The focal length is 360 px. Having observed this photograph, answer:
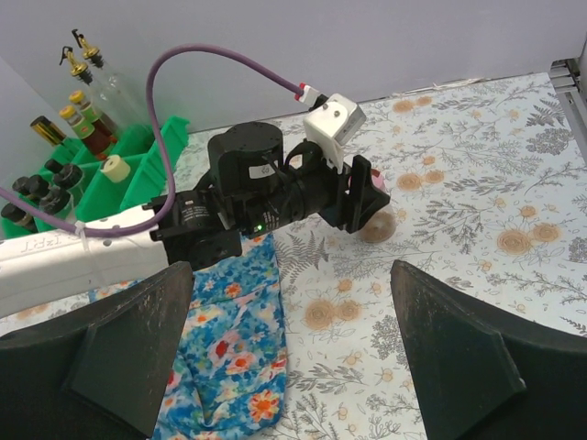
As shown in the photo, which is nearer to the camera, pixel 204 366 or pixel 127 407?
pixel 127 407

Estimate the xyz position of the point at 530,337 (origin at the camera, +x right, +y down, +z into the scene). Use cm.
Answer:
(4.7, 2.3, 7.1)

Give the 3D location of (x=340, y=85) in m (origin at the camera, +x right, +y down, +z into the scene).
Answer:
(0.101, -0.297, 0.772)

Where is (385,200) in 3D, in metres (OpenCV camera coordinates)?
(0.120, -0.031, 0.471)

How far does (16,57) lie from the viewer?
2.758ft

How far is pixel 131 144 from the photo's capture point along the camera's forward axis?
0.852 metres

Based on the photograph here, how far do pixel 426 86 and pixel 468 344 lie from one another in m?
0.766

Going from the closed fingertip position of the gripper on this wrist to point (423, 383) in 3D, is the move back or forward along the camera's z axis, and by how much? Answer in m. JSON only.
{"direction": "back", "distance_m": 0.036}

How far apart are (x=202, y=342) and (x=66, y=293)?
239 mm

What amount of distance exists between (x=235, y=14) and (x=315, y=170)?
1.500 ft

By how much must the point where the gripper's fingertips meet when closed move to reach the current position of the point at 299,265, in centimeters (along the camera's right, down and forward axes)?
(1.0, 4.6, 41.7)

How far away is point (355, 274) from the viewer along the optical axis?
0.525 meters

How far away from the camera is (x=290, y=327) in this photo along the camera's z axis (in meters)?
0.508

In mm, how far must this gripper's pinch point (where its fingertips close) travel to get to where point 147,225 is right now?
228

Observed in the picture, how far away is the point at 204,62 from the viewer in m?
0.772

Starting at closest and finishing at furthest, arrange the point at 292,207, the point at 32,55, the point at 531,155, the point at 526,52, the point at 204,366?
the point at 292,207 → the point at 204,366 → the point at 531,155 → the point at 526,52 → the point at 32,55

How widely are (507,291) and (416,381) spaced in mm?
395

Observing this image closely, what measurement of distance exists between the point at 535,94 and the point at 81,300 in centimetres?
90.3

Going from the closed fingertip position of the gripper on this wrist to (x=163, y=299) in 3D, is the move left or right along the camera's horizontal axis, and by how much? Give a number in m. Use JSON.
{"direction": "left", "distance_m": 0.040}

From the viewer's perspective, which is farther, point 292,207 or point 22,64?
point 22,64

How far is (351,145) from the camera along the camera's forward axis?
0.691m

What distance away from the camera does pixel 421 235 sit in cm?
52.8

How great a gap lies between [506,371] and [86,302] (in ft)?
2.452

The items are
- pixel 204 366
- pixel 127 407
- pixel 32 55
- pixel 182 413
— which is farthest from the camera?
pixel 32 55

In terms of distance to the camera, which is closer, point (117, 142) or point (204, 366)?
point (204, 366)

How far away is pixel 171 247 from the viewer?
1.114ft

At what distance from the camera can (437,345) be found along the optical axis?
0.101 meters
